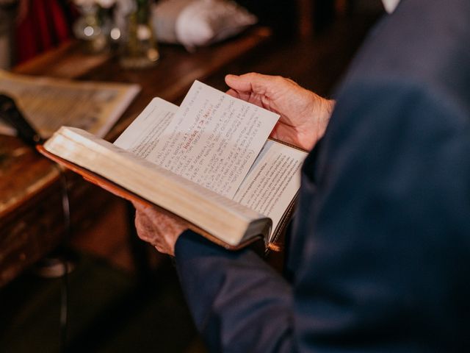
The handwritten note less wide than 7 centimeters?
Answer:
no
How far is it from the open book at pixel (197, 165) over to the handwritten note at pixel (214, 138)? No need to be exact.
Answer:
about 3 centimeters
